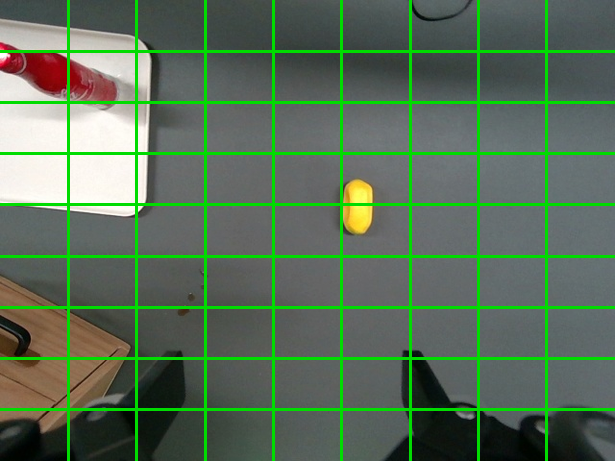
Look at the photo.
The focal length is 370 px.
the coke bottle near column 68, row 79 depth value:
44.6 cm
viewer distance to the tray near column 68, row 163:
56.9 cm
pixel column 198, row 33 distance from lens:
54.1 cm
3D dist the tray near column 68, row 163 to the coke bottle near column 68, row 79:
16.7 cm
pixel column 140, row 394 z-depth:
11.0 cm
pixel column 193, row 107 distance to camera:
56.0 cm
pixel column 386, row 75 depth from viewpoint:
55.7 cm
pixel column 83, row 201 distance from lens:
57.9 cm
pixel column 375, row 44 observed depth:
54.9 cm
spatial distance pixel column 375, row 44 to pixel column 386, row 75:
4.8 cm
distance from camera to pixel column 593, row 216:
60.2 cm
